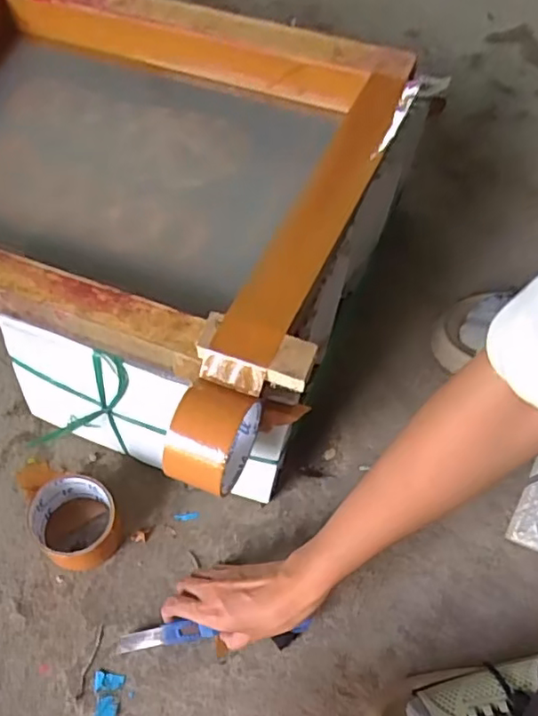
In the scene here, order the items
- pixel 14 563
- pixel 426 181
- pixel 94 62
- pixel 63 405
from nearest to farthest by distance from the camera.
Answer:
pixel 14 563, pixel 63 405, pixel 94 62, pixel 426 181

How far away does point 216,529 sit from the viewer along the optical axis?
0.567 m

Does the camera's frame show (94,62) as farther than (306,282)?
Yes

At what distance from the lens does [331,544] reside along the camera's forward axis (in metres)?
0.393

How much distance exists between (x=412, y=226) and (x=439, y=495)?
0.494 metres

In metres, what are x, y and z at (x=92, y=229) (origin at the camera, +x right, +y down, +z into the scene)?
(-0.163, -0.102, 0.590)

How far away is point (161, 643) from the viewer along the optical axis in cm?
48.8

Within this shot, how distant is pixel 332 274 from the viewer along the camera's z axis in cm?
57.7

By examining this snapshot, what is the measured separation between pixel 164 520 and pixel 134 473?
0.062 meters

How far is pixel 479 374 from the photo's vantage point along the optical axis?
33.7 cm

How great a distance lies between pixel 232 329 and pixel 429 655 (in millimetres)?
335

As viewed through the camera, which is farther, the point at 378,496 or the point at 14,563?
the point at 14,563

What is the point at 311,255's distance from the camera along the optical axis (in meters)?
0.522

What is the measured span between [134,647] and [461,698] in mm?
285

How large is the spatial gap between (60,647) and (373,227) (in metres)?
0.503

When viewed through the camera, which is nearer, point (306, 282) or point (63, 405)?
point (306, 282)

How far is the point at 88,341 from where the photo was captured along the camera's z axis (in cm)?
51.2

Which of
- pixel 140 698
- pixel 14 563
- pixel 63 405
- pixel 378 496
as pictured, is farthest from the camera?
pixel 63 405

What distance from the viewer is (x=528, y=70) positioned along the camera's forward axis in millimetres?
984

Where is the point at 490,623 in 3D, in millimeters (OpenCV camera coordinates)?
(208, 250, 523)

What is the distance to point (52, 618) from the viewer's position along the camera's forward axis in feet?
1.651

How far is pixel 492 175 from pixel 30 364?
0.622 m

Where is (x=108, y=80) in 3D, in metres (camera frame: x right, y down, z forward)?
(-0.170, -0.262, 0.719)
